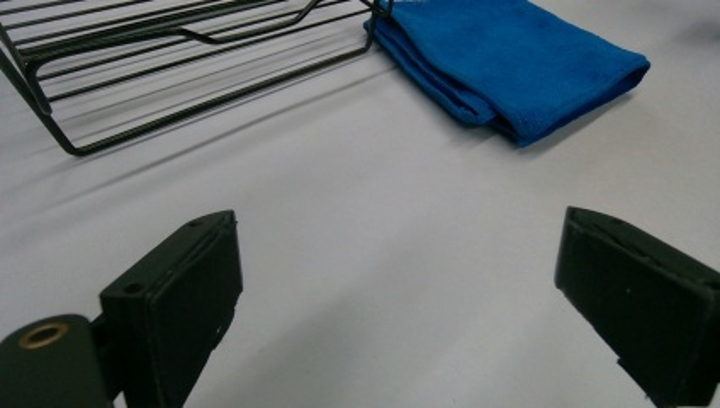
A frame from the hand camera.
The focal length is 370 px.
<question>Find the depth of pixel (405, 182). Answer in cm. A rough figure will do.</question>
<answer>20</answer>
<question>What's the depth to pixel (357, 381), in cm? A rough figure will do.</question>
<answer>13</answer>
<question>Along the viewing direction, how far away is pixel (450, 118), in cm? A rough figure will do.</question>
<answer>23</answer>
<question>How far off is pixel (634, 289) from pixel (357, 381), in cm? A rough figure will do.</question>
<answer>10</answer>
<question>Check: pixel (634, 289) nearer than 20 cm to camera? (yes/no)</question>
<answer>Yes</answer>
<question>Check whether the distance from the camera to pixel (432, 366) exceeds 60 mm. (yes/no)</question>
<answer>Yes</answer>
